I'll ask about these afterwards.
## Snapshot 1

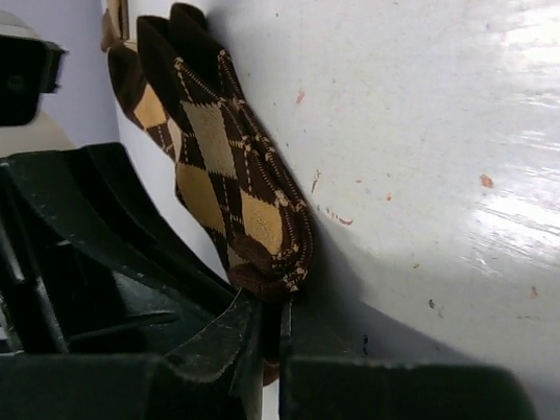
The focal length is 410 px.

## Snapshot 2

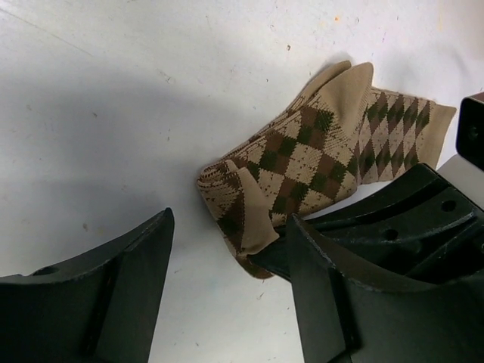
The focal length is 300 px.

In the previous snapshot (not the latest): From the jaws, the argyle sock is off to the left as seen in the photo.
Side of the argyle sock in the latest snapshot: right.
